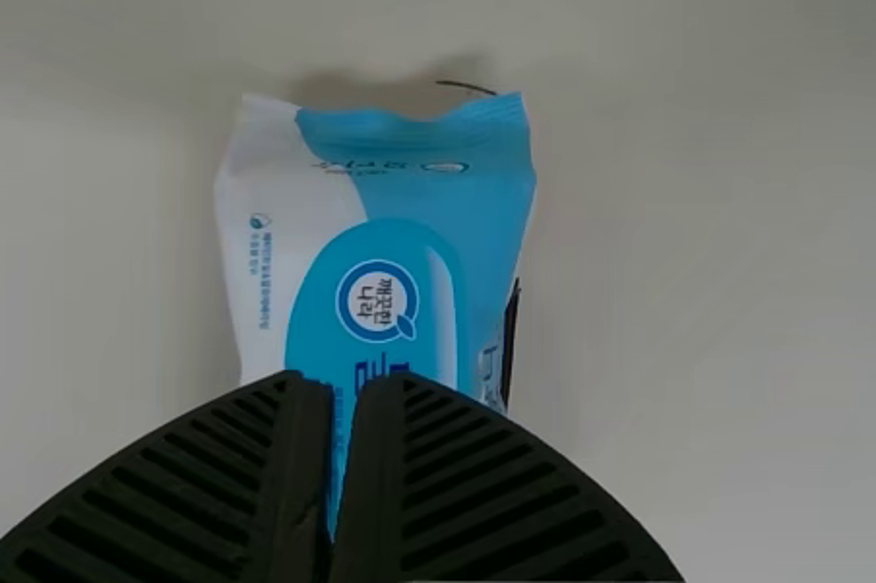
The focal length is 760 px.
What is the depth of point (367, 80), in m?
0.23
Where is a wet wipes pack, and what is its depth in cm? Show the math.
Pixel: (373, 223)
Opposite edges: (231, 314), (502, 310)
Apparent size = sqrt((502 - 231)^2 + (314 - 310)^2) = 271 px
Real size: about 6.8 cm
Depth = focal length * real size / apparent size = 760 * 6.8 / 271 = 19.1 cm
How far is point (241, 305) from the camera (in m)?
0.19
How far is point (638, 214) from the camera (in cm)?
23.4
